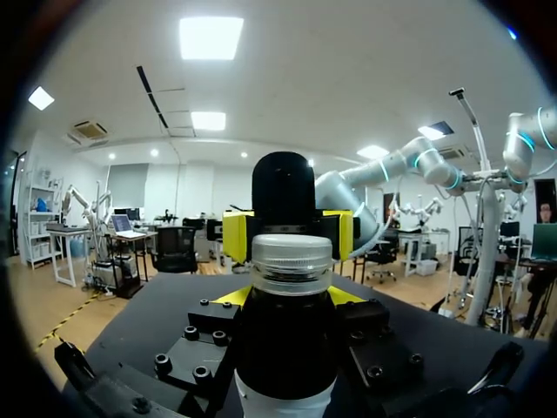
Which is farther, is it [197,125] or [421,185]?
[421,185]

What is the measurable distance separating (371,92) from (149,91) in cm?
242.1

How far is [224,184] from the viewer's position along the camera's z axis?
368.2cm

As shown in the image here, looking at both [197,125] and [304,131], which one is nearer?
[197,125]

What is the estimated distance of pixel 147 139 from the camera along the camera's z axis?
2.199 m

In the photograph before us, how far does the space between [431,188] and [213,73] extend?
523.7 cm

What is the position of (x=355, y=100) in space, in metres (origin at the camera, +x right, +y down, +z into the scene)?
(0.824, -1.332, 1.733)

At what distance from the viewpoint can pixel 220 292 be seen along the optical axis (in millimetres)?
473

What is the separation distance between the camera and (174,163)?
3.239 meters

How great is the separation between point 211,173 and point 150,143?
1.490 metres

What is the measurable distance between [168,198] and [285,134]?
8.496 ft

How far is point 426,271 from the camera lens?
266.4 centimetres

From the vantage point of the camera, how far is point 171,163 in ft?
10.554

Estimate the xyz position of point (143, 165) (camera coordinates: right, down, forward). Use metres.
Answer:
(-2.980, -1.038, 2.949)

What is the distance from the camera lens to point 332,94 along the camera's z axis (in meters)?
1.677

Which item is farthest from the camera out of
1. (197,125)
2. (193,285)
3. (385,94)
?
(197,125)

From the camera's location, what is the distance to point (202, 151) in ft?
9.652
